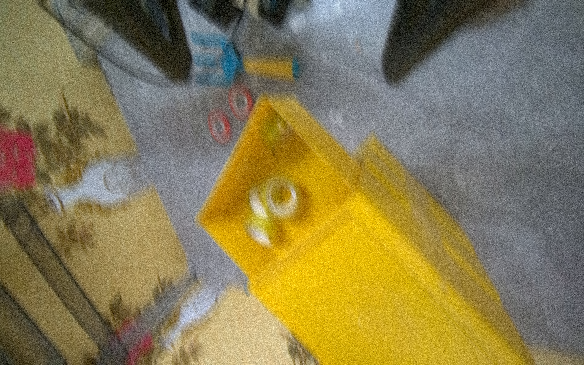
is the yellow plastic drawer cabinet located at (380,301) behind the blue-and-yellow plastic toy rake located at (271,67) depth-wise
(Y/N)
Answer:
N
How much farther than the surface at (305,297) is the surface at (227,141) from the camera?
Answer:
24.4 cm
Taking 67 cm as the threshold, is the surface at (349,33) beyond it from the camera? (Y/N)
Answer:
N
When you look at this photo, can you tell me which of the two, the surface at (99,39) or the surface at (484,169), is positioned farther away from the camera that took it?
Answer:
The surface at (99,39)
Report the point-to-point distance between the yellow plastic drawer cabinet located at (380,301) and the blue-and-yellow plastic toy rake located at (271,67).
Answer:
34.9 cm
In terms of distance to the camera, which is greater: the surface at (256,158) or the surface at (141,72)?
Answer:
The surface at (141,72)
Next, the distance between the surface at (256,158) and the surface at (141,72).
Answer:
45.5 cm
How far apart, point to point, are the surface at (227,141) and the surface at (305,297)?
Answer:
36.3 cm
